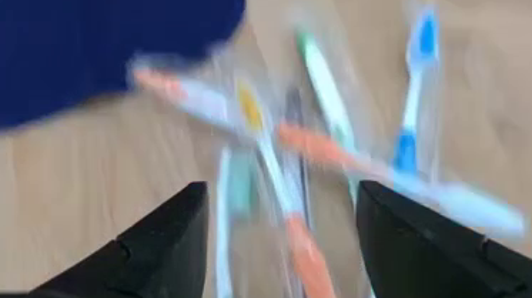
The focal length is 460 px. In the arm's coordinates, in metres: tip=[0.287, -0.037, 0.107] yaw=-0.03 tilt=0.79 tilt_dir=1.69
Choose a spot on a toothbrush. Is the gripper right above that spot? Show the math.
Toothbrush: pixel (469, 206)
Spot straight below the gripper: (293, 258)
Offset right in the picture: about 0.079 m
Offset up in the picture: about 0.021 m
Picture right, in the arm's axes = (cos(yaw), sin(yaw)) = (cos(-0.03), sin(-0.03)) = (1.000, -0.030)
Picture up, in the arm's axes = (-sin(yaw), cos(yaw)) = (0.030, 1.000)
Move = offset right * picture right + offset up * picture up = 0.079 * (1.000, -0.030) + 0.021 * (0.030, 1.000) = (0.080, 0.019) m
New position = tip + move = (0.287, -0.037) + (0.080, 0.019) = (0.367, -0.018) m
Distance to move = sqrt(0.080^2 + 0.019^2) = 0.082 m
Lined up (within 0.02 m)? 0.082 >= 0.02, so no
